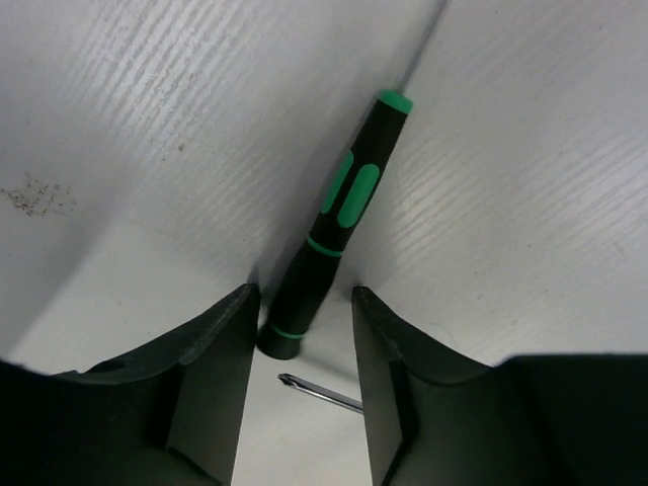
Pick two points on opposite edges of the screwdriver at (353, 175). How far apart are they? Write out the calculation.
Physical size ≈ 1.3 cm
Edges: (338, 168), (376, 187)
Size in the image = √((376 - 338)² + (187 - 168)²) = 42 px
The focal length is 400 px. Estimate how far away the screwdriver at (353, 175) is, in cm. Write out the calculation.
Distance from the camera = focal length × physical size / size in the image = 400 × 1.3 / 42 = 12.4 cm
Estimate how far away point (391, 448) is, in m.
0.080
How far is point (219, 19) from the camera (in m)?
0.100
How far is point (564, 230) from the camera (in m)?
0.133
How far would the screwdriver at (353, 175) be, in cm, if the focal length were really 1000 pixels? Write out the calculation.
Distance from the camera = focal length × physical size / size in the image = 1000 × 1.3 / 42 = 31.0 cm
